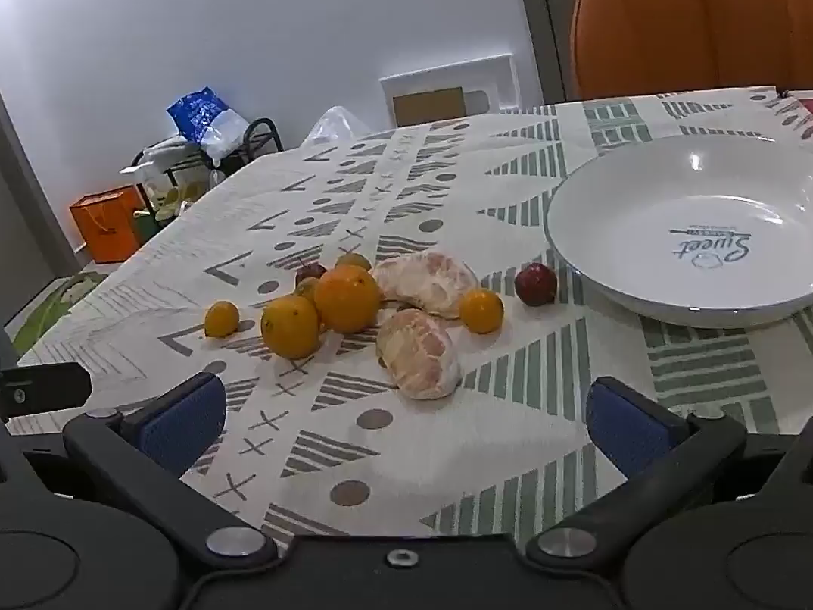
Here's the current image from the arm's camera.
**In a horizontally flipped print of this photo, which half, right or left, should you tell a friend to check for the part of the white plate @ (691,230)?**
left

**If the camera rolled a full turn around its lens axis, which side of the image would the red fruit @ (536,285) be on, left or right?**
right

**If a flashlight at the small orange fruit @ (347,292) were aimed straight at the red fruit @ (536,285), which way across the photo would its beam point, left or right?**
right

